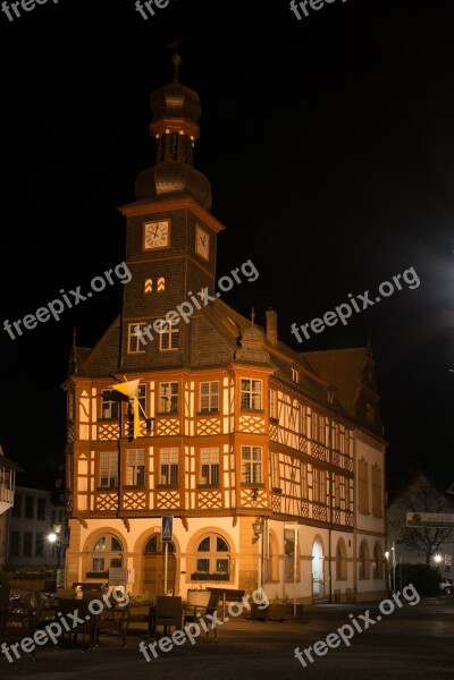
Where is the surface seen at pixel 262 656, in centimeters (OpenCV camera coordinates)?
(76, 676, 2142)

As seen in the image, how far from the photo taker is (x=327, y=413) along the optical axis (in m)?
56.2

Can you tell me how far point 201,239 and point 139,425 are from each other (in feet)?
31.8

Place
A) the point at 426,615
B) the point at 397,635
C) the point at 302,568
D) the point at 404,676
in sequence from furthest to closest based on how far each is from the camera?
1. the point at 302,568
2. the point at 426,615
3. the point at 397,635
4. the point at 404,676

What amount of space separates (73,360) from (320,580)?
57.9 ft

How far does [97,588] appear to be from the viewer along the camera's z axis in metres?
39.8

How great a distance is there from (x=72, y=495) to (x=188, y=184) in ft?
51.0

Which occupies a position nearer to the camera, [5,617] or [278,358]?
[5,617]

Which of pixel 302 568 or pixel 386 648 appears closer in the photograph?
pixel 386 648

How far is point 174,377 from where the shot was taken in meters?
44.8

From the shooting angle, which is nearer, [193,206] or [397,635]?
[397,635]

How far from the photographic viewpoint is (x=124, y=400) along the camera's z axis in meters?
45.3

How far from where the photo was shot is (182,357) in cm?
4484

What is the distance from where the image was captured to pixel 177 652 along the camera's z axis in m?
21.9

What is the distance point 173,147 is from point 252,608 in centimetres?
2390

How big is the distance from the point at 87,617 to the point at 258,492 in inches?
833

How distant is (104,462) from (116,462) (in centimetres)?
57

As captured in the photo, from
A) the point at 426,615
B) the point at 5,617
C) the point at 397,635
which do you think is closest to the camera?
the point at 5,617

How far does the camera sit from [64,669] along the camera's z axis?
18484 mm

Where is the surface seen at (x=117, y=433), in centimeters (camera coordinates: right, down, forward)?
(-499, 426, 4578)

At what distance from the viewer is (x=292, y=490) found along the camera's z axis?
48562mm

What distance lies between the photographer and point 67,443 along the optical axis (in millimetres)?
47906

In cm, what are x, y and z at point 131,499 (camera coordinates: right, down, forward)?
(-425, 707, 4459)
